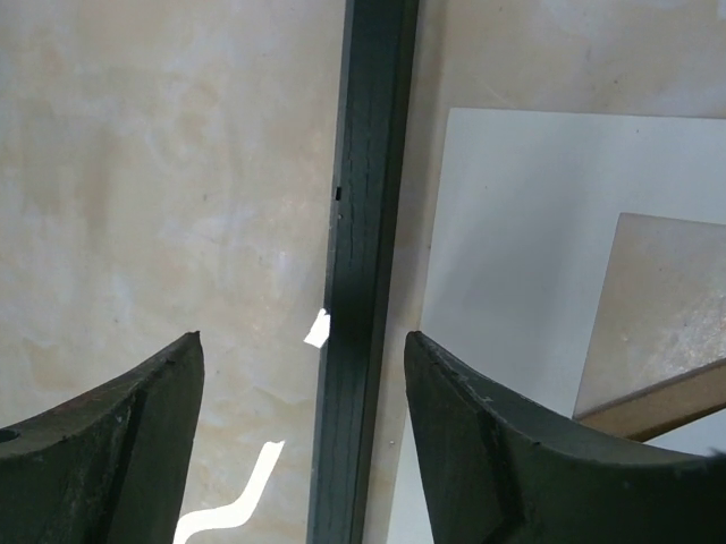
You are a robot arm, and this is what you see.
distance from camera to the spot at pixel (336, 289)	16.9 cm
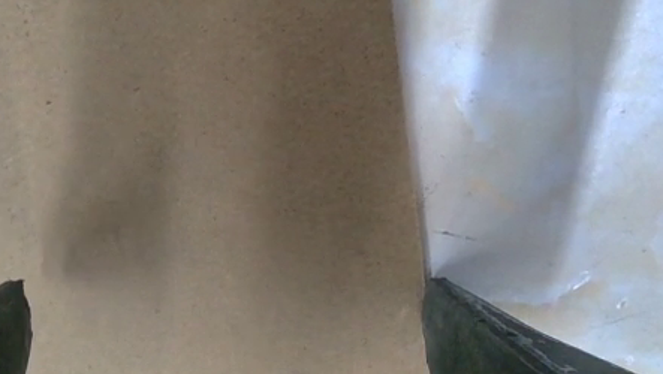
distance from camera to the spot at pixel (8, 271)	16.0 cm
